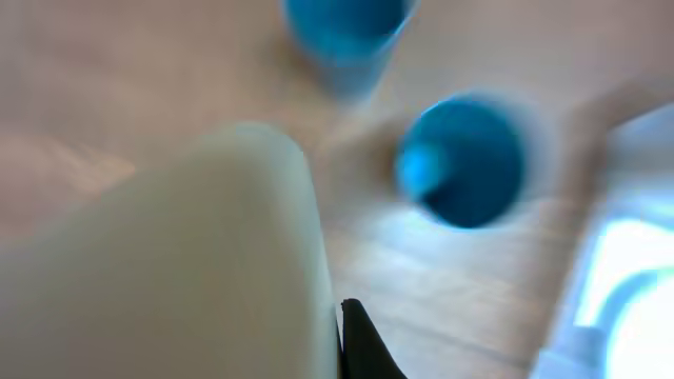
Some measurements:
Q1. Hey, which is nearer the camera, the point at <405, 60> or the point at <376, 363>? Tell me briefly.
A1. The nearer one is the point at <376, 363>.

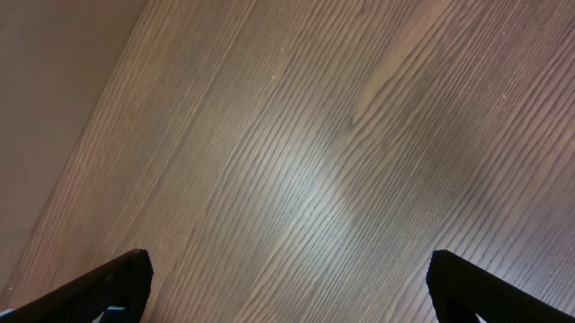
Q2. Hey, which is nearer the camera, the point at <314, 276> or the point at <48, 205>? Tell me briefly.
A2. The nearer one is the point at <314, 276>.

